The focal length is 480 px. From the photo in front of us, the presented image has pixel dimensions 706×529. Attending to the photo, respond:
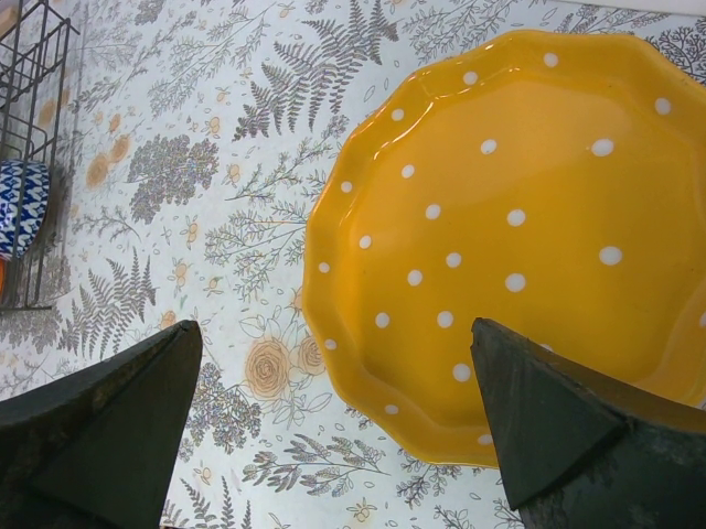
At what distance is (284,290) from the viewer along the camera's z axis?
0.334m

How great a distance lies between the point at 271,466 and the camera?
0.308 m

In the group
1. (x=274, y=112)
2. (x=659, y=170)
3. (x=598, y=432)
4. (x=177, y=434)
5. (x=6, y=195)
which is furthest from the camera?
(x=6, y=195)

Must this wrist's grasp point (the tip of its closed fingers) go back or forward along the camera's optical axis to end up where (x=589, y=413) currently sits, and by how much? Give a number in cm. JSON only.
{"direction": "back", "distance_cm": 6.9}

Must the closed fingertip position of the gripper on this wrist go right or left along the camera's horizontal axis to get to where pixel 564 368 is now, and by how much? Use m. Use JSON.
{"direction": "right", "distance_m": 0.050}

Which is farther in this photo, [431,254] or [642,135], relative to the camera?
[431,254]

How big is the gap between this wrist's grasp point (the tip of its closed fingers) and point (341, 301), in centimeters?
10.9

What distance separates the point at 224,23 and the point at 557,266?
1.259 ft

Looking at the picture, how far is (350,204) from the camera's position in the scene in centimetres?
26.9

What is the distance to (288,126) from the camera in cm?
36.5

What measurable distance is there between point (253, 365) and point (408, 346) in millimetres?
145

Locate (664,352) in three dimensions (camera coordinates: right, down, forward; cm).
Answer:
(10.8, 3.1, 16.8)

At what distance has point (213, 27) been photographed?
1.460 feet

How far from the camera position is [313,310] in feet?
0.827

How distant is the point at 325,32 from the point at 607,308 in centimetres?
29.1

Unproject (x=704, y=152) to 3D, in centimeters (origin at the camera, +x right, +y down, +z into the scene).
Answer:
(12.6, -4.0, 17.4)

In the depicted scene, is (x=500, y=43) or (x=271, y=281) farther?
(x=271, y=281)

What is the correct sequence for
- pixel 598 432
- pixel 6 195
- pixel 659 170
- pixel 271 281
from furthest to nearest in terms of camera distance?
pixel 6 195, pixel 271 281, pixel 659 170, pixel 598 432

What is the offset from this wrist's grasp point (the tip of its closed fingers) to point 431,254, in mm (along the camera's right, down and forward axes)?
(44, -25, 86)

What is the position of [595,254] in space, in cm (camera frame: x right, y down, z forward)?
(9.6, -0.4, 19.2)

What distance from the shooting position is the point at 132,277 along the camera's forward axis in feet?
1.407

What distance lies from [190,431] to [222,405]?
0.038m

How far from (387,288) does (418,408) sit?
6.1 centimetres

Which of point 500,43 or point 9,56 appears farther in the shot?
point 9,56

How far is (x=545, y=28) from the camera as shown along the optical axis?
274 mm

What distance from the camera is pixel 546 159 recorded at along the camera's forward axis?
0.214m

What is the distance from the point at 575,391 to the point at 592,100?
0.545 feet
